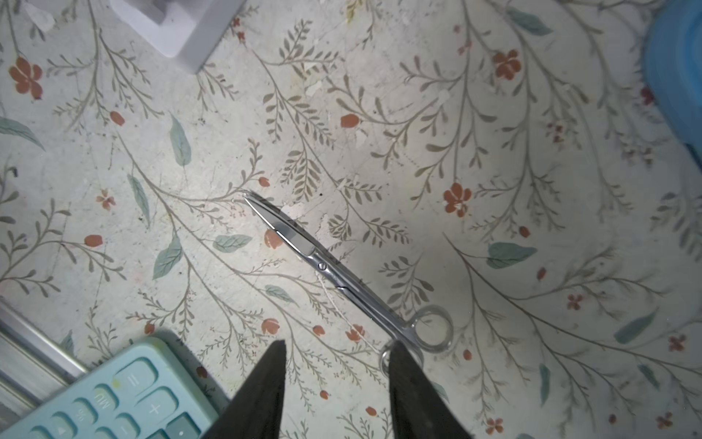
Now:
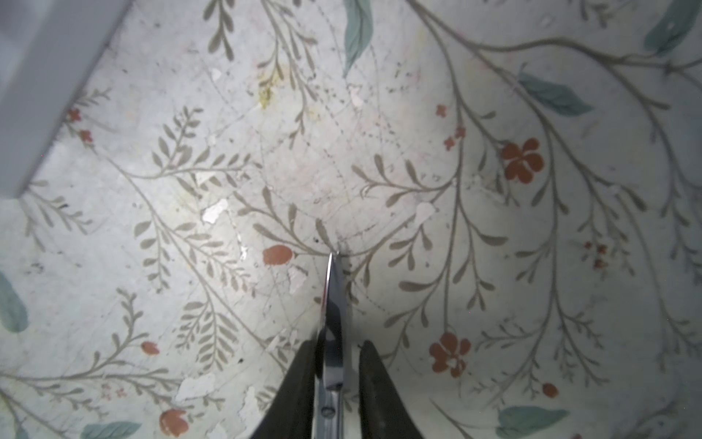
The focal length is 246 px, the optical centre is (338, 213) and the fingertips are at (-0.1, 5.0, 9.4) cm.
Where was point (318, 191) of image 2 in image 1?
[378, 79]
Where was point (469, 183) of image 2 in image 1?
[473, 78]
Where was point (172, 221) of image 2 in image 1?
[287, 94]
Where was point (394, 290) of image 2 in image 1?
[422, 150]
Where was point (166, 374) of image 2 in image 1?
[272, 201]
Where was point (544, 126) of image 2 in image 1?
[522, 42]
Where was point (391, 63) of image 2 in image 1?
out of view
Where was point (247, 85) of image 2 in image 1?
[340, 7]
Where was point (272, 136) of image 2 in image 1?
[352, 41]
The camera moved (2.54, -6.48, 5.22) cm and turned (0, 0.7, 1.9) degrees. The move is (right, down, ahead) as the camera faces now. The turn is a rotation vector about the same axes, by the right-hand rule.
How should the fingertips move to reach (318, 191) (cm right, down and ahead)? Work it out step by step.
Same point in image 1: (378, 79)
Lens distortion: small, but non-square pixels can throw off triangulation
Depth by eye ~ 8.7 cm
Right of the camera = (x - centre x) * depth / focal length = (318 - 338) * 8.7 / 246 = -0.7 cm
Down from the camera = (y - centre y) * depth / focal length = (191 - 213) * 8.7 / 246 = -0.8 cm
From the fingertips = (right, down, depth) - fingertips = (-0.7, -0.8, 8.7) - (-0.1, 5.0, 9.4) = (-0.6, -5.8, -0.7) cm
Would the fingertips close on that exact spot? no
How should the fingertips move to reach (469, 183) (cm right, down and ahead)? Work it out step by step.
Same point in image 1: (473, 78)
Lens distortion: small, but non-square pixels can throw off triangulation
Depth by eye ~ 8.9 cm
Right of the camera = (x - centre x) * depth / focal length = (469 - 338) * 8.9 / 246 = 4.7 cm
Down from the camera = (y - centre y) * depth / focal length = (183 - 213) * 8.9 / 246 = -1.1 cm
From the fingertips = (right, down, depth) - fingertips = (4.7, -1.1, 8.9) - (-0.1, 5.0, 9.4) = (4.8, -6.1, -0.5) cm
Would the fingertips close on that exact spot? no
